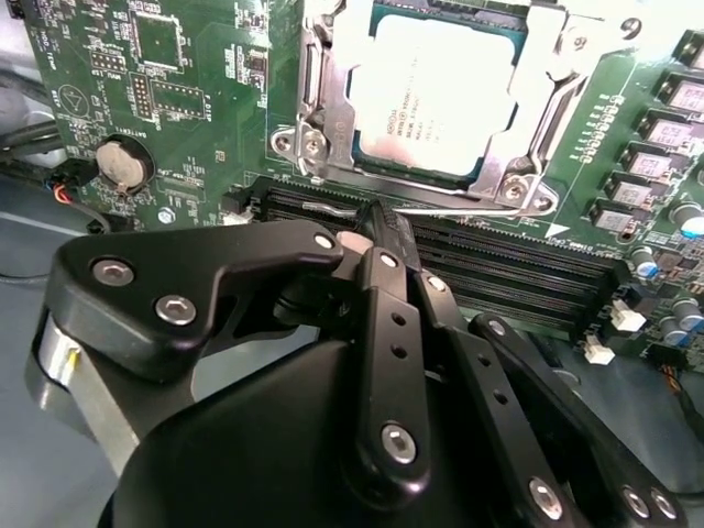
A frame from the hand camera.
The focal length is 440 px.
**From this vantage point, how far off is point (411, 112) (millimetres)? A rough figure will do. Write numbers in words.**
one hundred thirty-five millimetres

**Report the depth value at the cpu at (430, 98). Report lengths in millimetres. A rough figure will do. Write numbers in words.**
one hundred thirty-one millimetres

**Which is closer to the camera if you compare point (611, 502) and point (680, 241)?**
point (611, 502)

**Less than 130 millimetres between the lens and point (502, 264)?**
no

